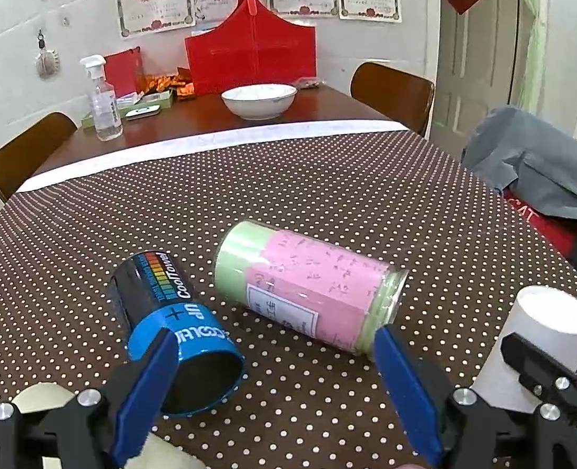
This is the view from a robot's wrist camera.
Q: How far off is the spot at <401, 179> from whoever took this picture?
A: 44.0 cm
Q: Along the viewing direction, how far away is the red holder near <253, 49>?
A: 90.2 cm
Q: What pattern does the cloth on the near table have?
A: Small white polka dots
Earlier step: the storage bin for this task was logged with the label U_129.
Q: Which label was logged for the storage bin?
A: U_129
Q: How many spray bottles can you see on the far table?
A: One spray bottle
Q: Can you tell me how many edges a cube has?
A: A cube has twelve edges.
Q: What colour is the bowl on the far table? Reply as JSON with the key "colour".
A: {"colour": "white"}
